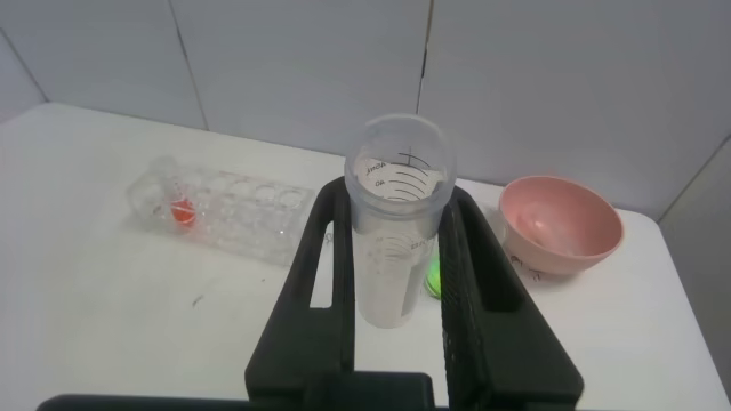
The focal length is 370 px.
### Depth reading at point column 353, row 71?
0.555 m.

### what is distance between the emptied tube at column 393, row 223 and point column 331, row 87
0.519 m.

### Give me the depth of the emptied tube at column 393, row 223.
0.108 m.

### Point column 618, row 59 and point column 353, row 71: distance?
0.344 m.

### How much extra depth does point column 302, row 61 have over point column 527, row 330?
0.495 m.

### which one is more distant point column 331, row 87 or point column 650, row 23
Point column 331, row 87.

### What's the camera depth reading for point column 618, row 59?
0.447 m.

